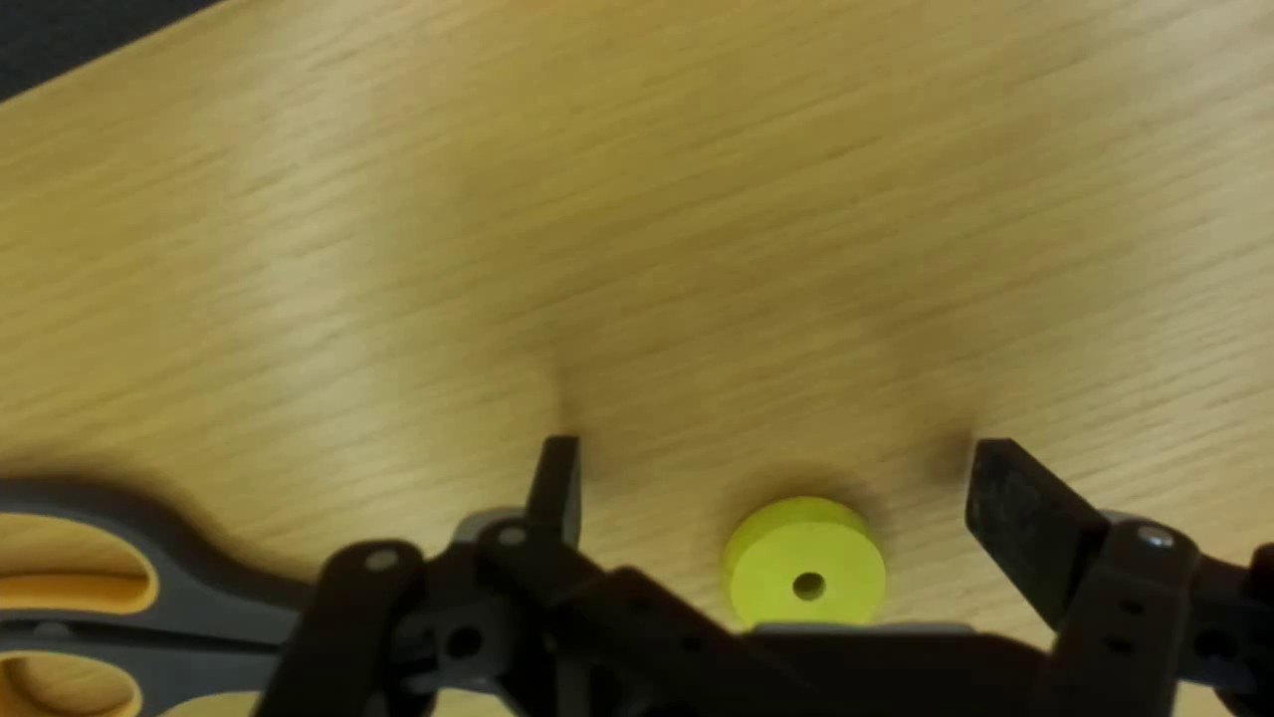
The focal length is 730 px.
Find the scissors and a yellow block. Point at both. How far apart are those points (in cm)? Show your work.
Scissors: at (187, 625), depth ≈ 17.7 cm
Yellow block: at (802, 554), depth ≈ 16.9 cm
Gap across the image ≈ 14.9 cm
Depth gap = 17.7 − 16.9 = 0.8 cm
Straight-line distance = √(gap across the image² + depth gap²) = √(14.9² + 0.8²) = 14.9 cm
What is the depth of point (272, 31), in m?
0.14
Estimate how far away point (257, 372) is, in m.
0.16
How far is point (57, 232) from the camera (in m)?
0.15
